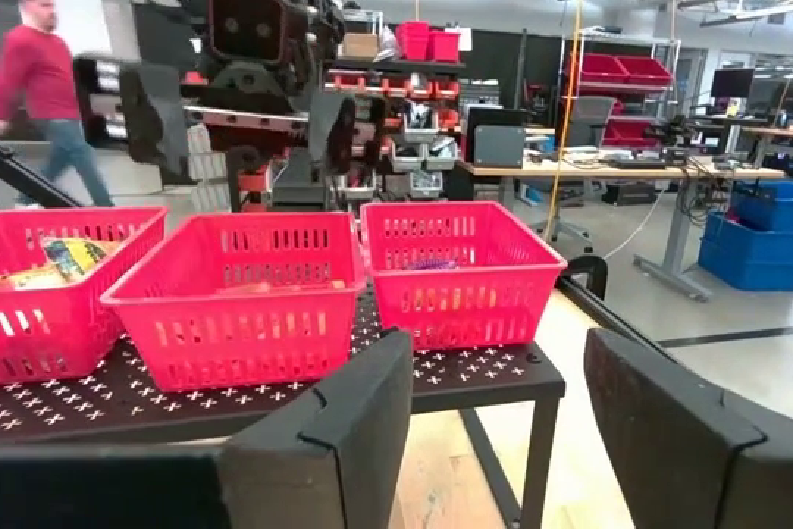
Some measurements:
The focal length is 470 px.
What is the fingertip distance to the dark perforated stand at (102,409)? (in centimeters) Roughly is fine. 22 centimetres
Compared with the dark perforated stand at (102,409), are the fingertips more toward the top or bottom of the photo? top
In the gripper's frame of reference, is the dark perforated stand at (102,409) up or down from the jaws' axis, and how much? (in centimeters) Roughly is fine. down: 9 centimetres
